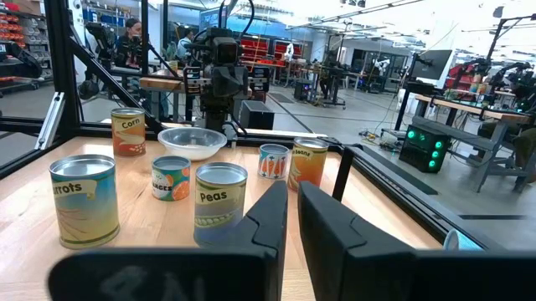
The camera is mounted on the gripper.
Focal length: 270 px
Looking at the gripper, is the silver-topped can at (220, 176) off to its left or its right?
left
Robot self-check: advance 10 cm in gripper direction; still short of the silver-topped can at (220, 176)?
yes
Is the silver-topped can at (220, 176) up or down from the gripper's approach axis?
down
